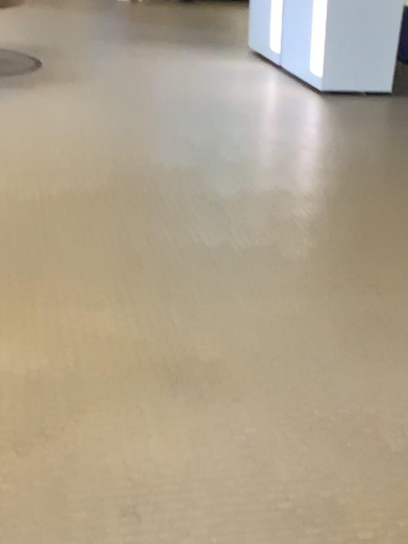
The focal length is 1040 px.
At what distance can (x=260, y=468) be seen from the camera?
9.27 ft

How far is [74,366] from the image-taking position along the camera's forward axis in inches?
133

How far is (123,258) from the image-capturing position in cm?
435

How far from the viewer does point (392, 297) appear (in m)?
4.10

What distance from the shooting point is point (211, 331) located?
3.70m

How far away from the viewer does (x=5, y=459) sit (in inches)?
111

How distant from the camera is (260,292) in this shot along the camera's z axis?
4.08 m
